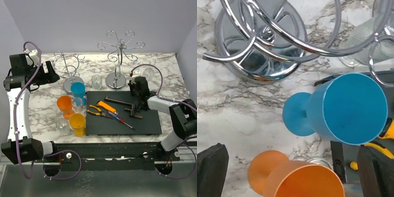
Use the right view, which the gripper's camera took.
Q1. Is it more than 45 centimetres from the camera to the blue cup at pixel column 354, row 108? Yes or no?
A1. No.

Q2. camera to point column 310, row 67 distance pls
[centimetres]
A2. Point column 310, row 67 sits 45.4 centimetres from the camera.

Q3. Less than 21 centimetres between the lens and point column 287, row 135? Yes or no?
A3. No.

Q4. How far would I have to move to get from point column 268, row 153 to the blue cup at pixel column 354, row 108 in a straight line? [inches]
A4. As the crow flies, point column 268, row 153 to the blue cup at pixel column 354, row 108 is 6.4 inches.

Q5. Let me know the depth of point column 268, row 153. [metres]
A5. In this image, the depth of point column 268, row 153 is roughly 0.415 metres.

